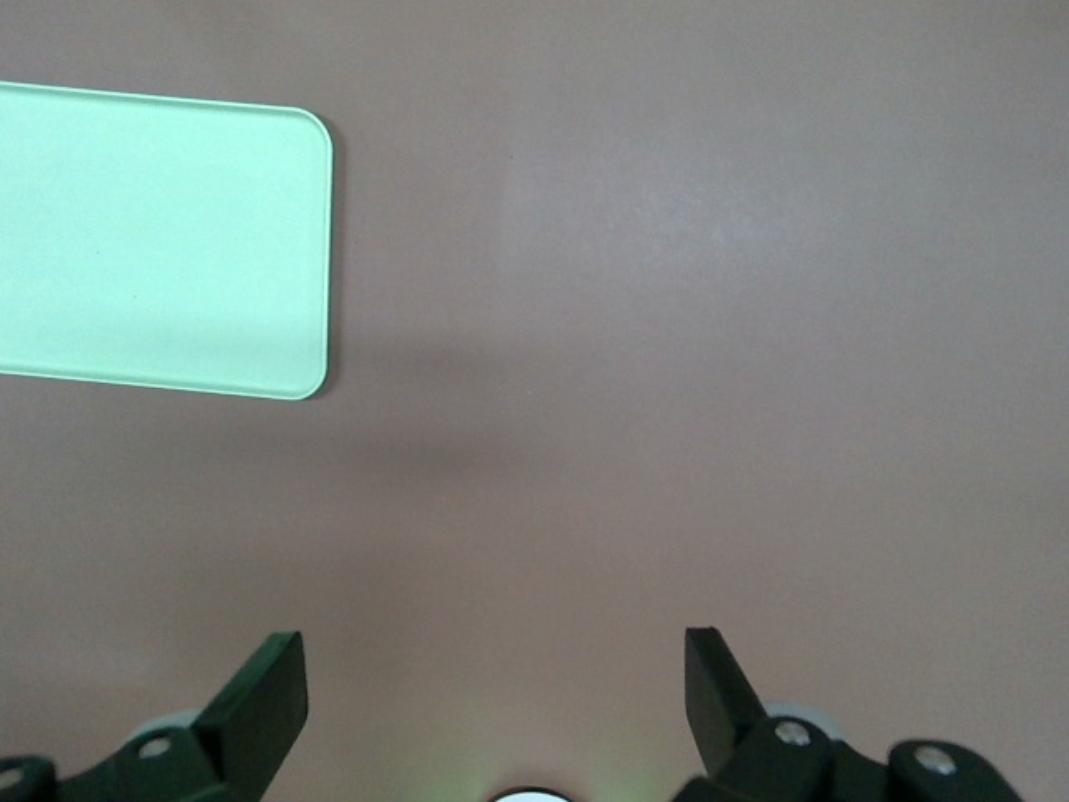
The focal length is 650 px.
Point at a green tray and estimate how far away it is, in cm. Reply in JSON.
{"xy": [159, 234], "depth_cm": 60.3}
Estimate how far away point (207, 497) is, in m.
0.654
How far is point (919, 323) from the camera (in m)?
0.593
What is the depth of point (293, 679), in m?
0.143
